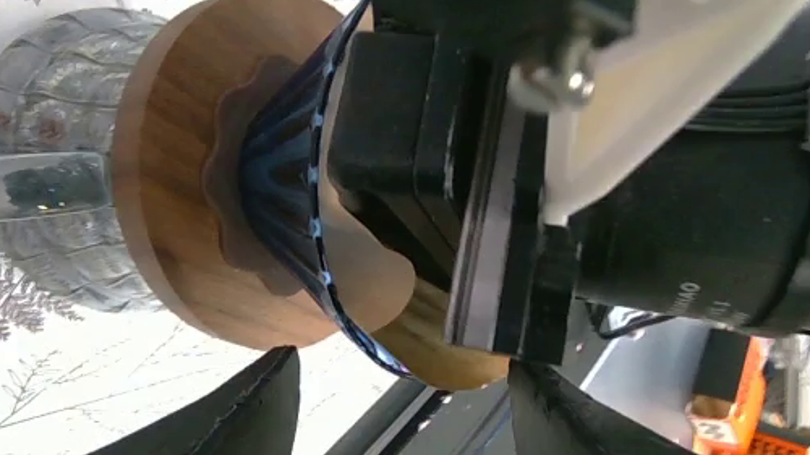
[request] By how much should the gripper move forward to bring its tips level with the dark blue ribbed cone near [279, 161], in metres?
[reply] 0.025 m
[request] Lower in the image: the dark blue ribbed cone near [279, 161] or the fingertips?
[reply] the fingertips
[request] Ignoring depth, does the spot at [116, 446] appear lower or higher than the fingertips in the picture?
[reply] lower
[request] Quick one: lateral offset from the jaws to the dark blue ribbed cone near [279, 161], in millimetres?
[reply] 26 mm to the left
